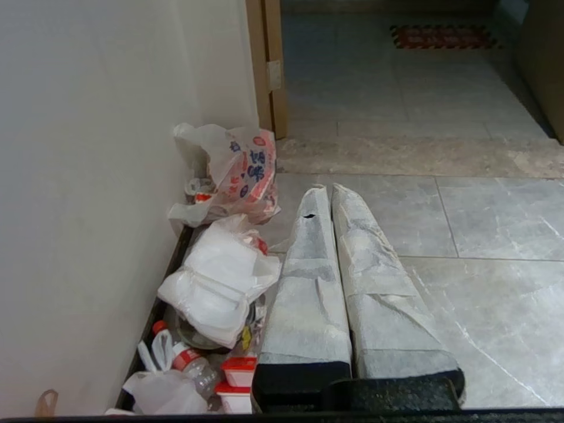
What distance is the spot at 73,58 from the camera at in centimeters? 62.2
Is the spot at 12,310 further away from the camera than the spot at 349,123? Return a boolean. False
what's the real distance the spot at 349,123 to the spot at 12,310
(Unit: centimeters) 136.9
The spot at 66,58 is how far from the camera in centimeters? 60.7
